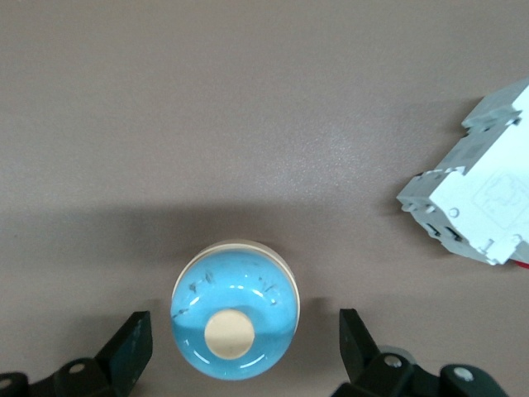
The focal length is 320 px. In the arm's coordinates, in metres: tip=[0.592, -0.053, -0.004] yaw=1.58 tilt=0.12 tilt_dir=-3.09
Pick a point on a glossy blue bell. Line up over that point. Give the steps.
Glossy blue bell: pixel (234, 320)
Spot straight below the gripper: (245, 316)
Gap right in the picture ≈ -0.002 m
Gap up in the picture ≈ 0.012 m
Picture right, in the arm's axes = (cos(yaw), sin(yaw)) = (cos(1.58), sin(1.58)) = (-0.009, 1.000)
Picture up, in the arm's axes = (-sin(yaw), cos(yaw)) = (-1.000, -0.009)
Move = gap right * picture right + gap up * picture up = -0.002 * (-0.009, 1.000) + 0.012 * (-1.000, -0.009) = (-0.012, -0.002) m
New position = tip + move = (0.592, -0.053) + (-0.012, -0.002) = (0.580, -0.055) m
Length of the move = sqrt((-0.012)^2 + (-0.002)^2) = 0.012 m
Already lined up (within 0.02 m)? 0.012 < 0.02, so yes
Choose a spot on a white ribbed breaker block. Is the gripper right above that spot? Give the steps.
White ribbed breaker block: pixel (475, 207)
Spot straight below the gripper: (245, 316)
Gap right in the picture ≈ 0.100 m
Gap up in the picture ≈ 0.055 m
Picture right, in the arm's axes = (cos(yaw), sin(yaw)) = (cos(1.58), sin(1.58)) = (-0.009, 1.000)
Picture up, in the arm's axes = (-sin(yaw), cos(yaw)) = (-1.000, -0.009)
Move = gap right * picture right + gap up * picture up = 0.100 * (-0.009, 1.000) + 0.055 * (-1.000, -0.009) = (-0.056, 0.100) m
New position = tip + move = (0.592, -0.053) + (-0.056, 0.100) = (0.536, 0.047) m
Length of the move = sqrt((-0.056)^2 + 0.100^2) = 0.115 m
Lined up (within 0.02 m)? 0.115 >= 0.02, so no
